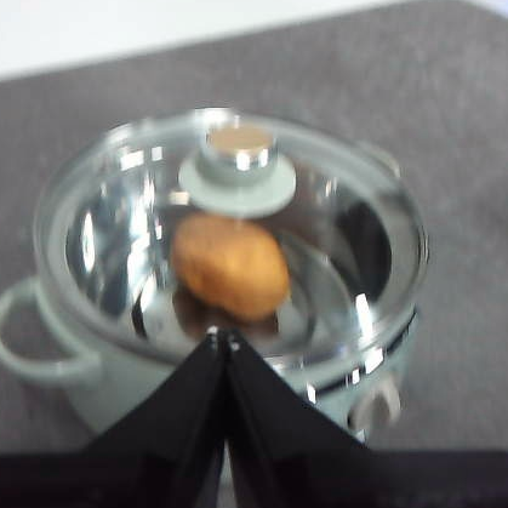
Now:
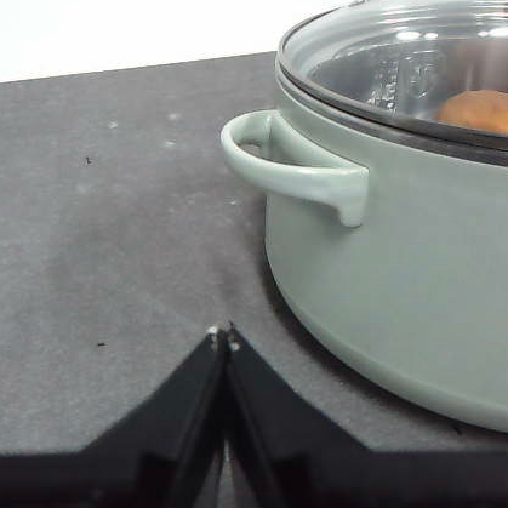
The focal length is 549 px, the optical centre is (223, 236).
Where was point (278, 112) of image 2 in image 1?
[39, 283]
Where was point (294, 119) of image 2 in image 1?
[49, 300]
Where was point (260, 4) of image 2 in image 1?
[44, 22]
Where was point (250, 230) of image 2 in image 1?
hidden
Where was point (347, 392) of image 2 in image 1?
hidden
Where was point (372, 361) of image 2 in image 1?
hidden
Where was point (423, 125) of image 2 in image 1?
[128, 339]
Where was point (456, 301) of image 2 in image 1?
hidden
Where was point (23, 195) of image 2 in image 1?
out of view
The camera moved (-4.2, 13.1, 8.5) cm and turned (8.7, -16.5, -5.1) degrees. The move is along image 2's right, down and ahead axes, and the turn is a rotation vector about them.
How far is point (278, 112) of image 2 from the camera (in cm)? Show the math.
Same point in image 1: (39, 283)
Lens distortion: small
With the camera's turn undone = (39, 283) rotated by (-8.7, 16.5, 5.1) degrees = (195, 355)
Disparity in y = 355 - 112 = 243 px
Pixels from centre = 355 - 236 = 119 px
Depth = (focal length * move down - pixels from centre * move ahead) / disparity = (549 * 13.1 - 119 * 8.5) / 243 = (7191.9 - 1011.5) / 243 = 6180.4 / 243 = 25.4 cm
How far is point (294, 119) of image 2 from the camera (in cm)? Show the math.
Same point in image 1: (49, 300)
Lens distortion: small
With the camera's turn undone = (49, 300) rotated by (-8.7, 16.5, 5.1) degrees = (202, 373)
Disparity in y = 373 - 119 = 254 px
Pixels from centre = 373 - 236 = 137 px
Depth = (focal length * move down - pixels from centre * move ahead) / disparity = (549 * 13.1 - 137 * 8.5) / 254 = (7191.9 - 1164.5) / 254 = 6027.4 / 254 = 23.7 cm
